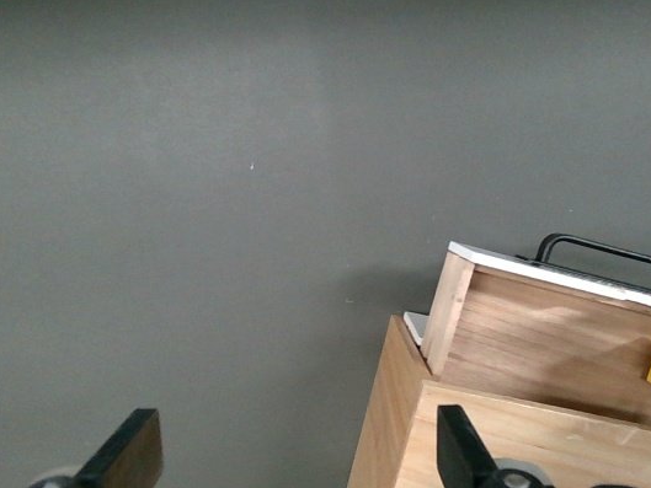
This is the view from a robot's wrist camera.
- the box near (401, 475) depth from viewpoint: 41.2cm
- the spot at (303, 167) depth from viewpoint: 57.9cm
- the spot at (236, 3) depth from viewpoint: 55.3cm
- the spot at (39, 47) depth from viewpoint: 56.2cm
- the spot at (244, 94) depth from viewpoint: 56.7cm
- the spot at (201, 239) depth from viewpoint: 59.4cm
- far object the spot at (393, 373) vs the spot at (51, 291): the spot at (51, 291)
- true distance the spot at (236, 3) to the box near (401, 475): 52.8cm
